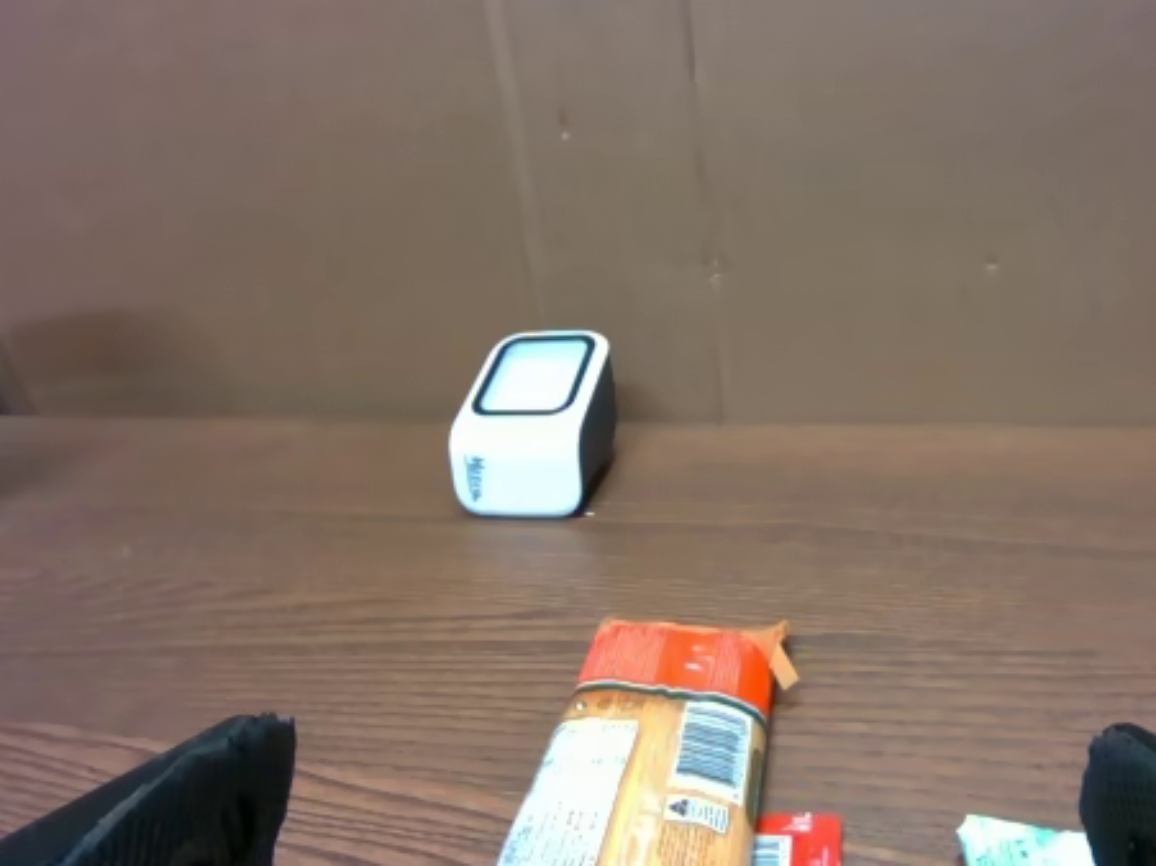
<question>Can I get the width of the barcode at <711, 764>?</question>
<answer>2.5cm.</answer>
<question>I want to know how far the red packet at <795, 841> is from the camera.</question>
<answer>29.2cm.</answer>
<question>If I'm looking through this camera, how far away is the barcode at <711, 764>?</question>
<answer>30.0cm.</answer>
